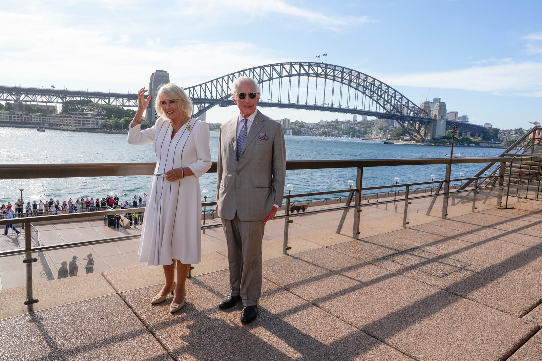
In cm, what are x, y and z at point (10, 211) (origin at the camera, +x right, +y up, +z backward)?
(-121, -15, -182)

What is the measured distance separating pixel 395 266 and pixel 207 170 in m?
1.55

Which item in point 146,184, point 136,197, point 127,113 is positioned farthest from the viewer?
point 127,113

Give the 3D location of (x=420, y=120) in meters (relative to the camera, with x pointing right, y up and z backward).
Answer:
(30.22, 12.18, -79.00)

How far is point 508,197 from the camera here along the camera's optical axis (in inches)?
213

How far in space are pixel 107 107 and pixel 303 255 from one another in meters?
77.7

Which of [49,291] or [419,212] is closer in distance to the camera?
[49,291]

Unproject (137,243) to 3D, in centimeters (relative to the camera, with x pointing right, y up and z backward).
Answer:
(-80, -38, -234)

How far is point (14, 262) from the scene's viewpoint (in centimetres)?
187

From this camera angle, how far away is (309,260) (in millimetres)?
2822

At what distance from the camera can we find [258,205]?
1.95 meters

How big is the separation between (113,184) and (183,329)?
40442 millimetres

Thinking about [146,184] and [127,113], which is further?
[127,113]

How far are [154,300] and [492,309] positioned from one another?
5.98 ft

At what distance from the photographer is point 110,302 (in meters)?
2.02

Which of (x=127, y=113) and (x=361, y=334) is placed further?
(x=127, y=113)

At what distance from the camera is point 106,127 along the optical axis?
260ft

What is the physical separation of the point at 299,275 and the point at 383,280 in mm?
538

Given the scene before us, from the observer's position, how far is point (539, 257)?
3.11 metres

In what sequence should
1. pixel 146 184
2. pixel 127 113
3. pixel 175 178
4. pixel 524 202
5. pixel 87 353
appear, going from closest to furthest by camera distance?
pixel 87 353
pixel 175 178
pixel 524 202
pixel 146 184
pixel 127 113

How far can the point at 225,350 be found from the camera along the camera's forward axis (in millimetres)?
1647

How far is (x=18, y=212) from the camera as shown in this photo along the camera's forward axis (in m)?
1.86

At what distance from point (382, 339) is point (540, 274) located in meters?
1.67
